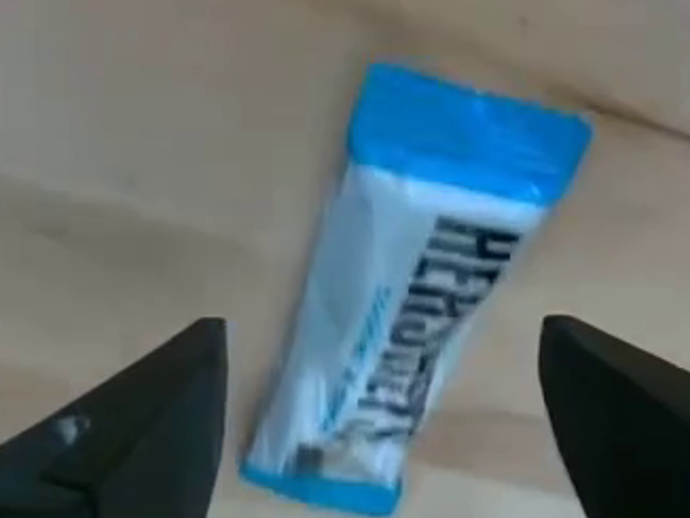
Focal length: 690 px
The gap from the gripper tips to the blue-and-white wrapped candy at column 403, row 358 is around 1.1 cm.
